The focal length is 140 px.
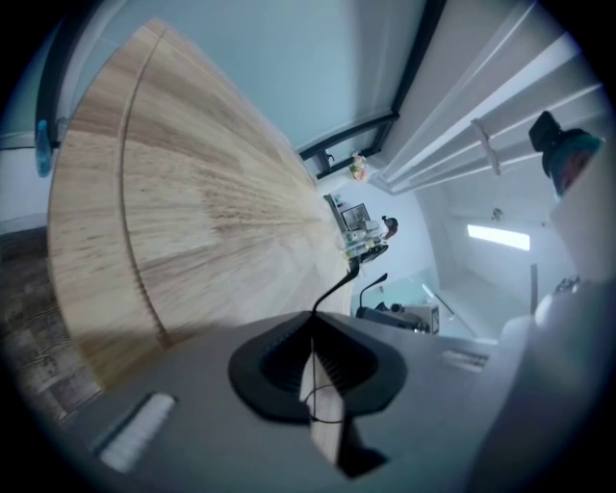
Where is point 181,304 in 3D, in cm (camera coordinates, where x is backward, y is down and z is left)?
(-5.9, 3.4, 6.8)

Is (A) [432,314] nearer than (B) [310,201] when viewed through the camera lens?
Yes

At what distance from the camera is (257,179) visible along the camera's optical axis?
0.644 ft

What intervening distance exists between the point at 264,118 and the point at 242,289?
0.520 metres

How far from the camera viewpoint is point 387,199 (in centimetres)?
330.3

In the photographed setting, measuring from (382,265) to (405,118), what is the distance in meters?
3.246

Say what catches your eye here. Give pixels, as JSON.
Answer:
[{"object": "thin black wire", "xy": [336, 286]}]

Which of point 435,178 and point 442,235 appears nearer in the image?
point 435,178

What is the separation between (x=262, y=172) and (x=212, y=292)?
20.4 cm

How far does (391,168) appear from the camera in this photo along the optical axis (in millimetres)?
2497

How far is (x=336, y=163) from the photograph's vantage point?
232.9 centimetres

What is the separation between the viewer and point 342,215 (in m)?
3.076

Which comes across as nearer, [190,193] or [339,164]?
[190,193]

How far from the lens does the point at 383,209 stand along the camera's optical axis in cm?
335.4

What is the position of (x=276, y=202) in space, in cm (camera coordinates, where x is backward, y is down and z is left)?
(-23.1, -6.4, 5.5)

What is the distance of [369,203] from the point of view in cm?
339.6

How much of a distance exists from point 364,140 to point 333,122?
2.990 ft

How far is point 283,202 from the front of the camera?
0.260 m
